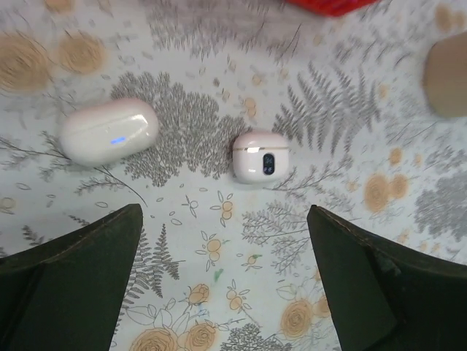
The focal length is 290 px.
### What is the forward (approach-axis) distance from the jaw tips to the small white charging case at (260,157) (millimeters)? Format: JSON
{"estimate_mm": 88}

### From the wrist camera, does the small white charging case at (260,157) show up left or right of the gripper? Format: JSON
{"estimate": "right"}

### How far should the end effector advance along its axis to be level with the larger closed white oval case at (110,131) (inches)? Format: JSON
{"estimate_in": 2.6}

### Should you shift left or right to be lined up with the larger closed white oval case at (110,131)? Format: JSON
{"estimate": "left"}

